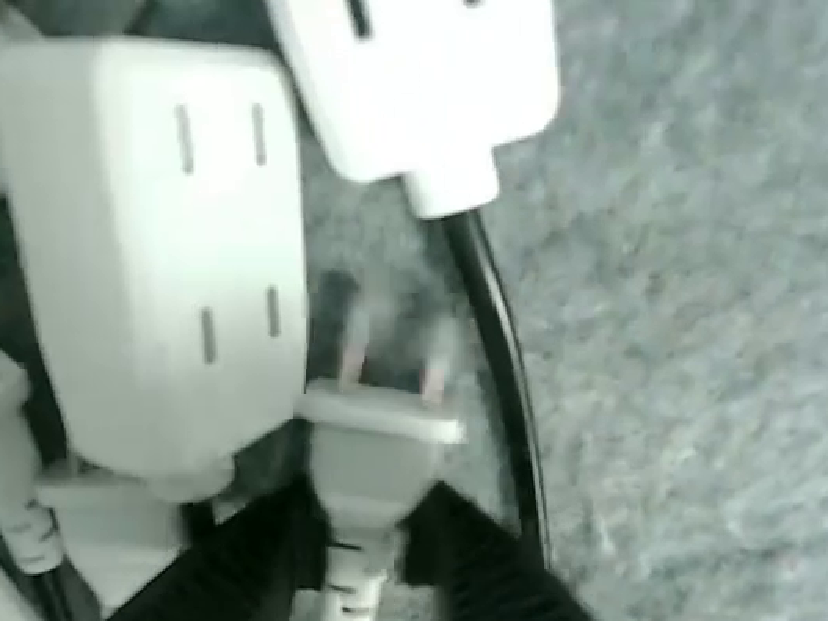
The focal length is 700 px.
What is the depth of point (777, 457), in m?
0.118
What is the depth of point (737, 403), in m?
0.114
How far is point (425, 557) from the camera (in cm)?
11.2
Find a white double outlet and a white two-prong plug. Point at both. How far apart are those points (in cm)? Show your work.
White double outlet: at (157, 259), depth ≈ 7.8 cm
White two-prong plug: at (366, 447), depth ≈ 10.8 cm
Offset across the image ≈ 3.3 cm
Depth offset = 10.8 - 7.8 = 3.0 cm
Total distance = √(offset across the image² + depth offset²) = √(3.3² + 3.0²) = 4.5 cm
